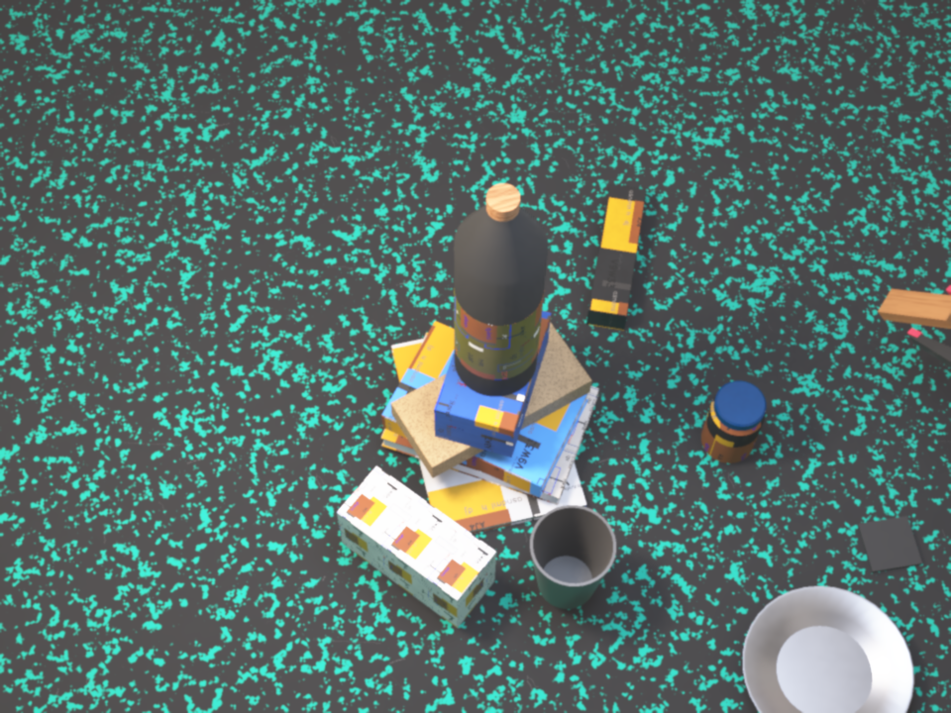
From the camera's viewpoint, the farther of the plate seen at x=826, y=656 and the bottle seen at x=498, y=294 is the plate.
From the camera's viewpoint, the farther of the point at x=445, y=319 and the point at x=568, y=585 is the point at x=445, y=319.
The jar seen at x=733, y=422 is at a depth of 1.71 m.
